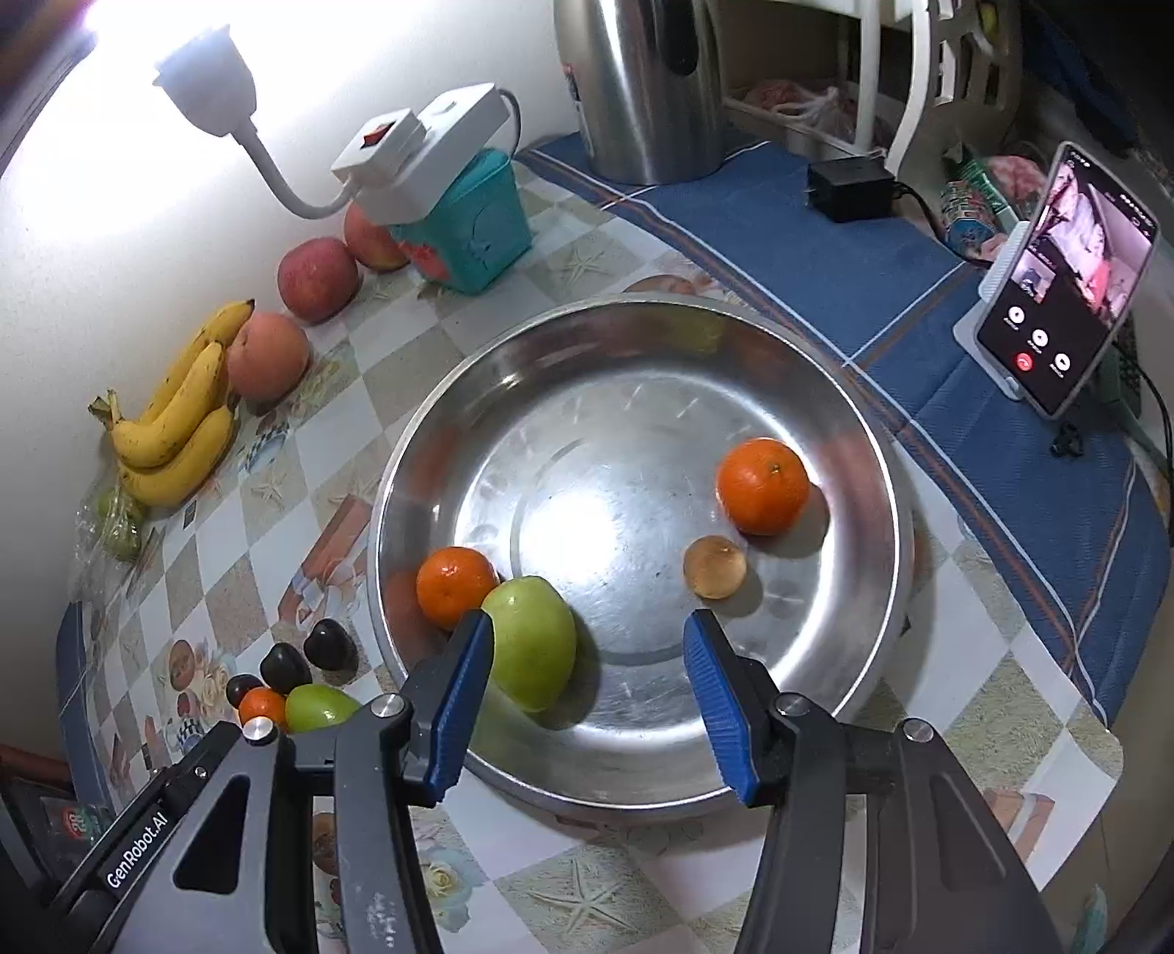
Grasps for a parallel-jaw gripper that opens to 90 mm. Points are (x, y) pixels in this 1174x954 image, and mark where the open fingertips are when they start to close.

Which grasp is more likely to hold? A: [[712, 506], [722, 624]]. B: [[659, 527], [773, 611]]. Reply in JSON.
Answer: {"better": "B", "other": "blocked"}

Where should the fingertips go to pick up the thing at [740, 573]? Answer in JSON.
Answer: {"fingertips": [[659, 554], [764, 591]]}

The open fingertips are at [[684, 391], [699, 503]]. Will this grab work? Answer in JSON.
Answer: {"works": false, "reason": "slips"}

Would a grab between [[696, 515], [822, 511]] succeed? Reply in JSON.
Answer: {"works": true}

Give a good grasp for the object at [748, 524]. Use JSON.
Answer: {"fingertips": [[695, 470], [819, 527]]}

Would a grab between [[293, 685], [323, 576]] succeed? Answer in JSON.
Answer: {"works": false, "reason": "misses"}

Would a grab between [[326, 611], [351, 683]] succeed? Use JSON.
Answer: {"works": true}

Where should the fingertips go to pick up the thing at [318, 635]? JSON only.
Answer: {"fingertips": [[308, 624], [371, 674]]}

